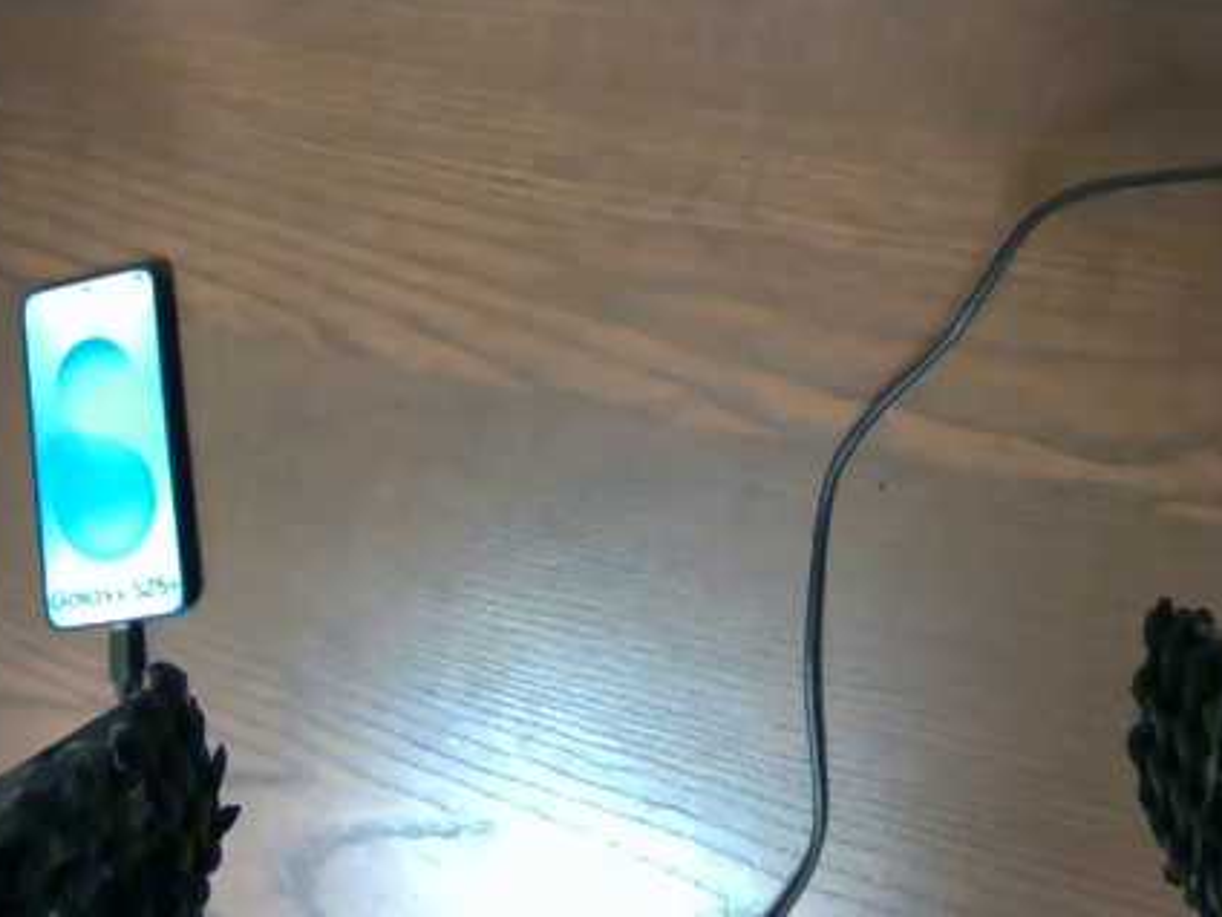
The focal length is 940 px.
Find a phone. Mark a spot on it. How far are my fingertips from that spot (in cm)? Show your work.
Where the fingertips would meet: pixel (637, 737), depth ≈ 9.5 cm
Phone: pixel (108, 408), depth ≈ 41.9 cm
Ahead = object depth − fingertip depth = 41.9 − 9.5 = 32.4 cm
Right of the fingertips ≈ -23.9 cm
Down from the fingertips ≈ -2.8 cm
Total distance = √(ahead² + right² + down²) = √(32.4² + (-23.9)² + (-2.8)²) = 40.4 cm
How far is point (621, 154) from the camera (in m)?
0.390
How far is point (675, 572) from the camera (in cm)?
37.2
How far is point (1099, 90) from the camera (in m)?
0.356
